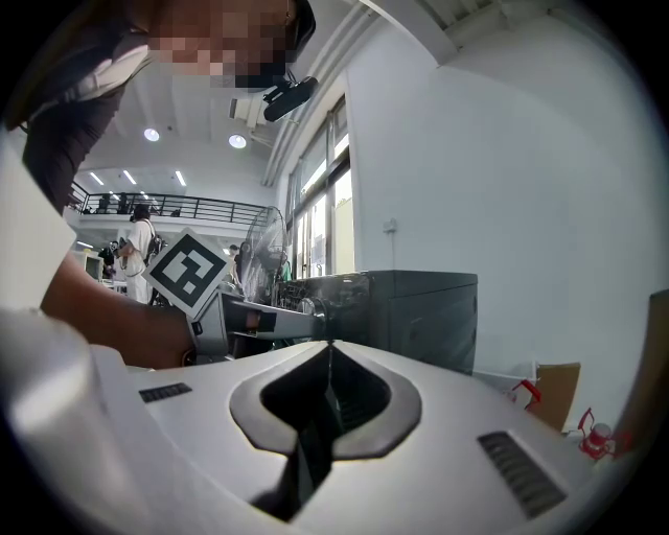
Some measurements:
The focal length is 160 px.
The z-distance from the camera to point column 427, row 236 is 79.9 centimetres.
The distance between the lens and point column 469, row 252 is 60.4 centimetres.
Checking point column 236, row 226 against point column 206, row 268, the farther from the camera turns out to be point column 236, row 226.
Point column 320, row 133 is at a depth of 319.9 centimetres.
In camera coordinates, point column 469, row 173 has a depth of 57.5 centimetres.
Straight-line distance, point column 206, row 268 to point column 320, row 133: 448.8 centimetres.
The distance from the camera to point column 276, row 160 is 428.6 centimetres.
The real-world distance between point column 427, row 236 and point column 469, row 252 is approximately 24.8 centimetres.
